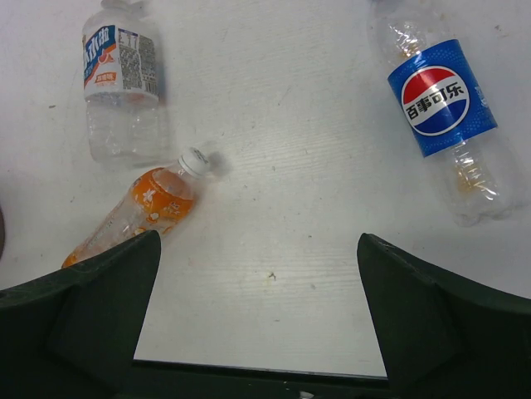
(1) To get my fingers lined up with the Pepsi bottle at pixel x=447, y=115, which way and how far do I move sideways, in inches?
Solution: 5.9 in to the right
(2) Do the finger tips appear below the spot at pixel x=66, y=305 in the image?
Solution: no
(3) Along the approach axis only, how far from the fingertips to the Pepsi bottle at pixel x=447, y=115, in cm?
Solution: 13.5 cm
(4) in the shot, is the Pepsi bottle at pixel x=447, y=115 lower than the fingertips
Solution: no
